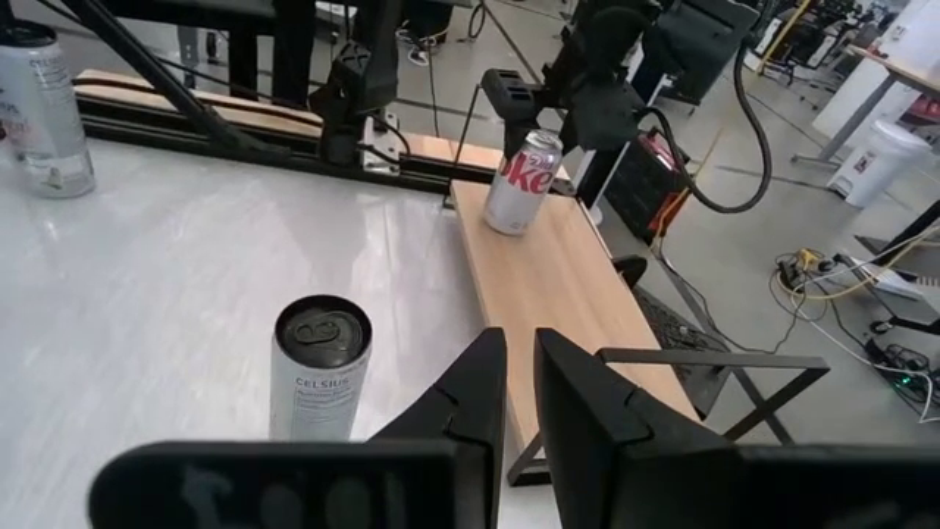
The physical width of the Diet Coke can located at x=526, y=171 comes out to 6.0 centimetres.
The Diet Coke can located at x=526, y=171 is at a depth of 54.2 centimetres.
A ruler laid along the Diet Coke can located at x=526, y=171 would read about 13.1 centimetres.
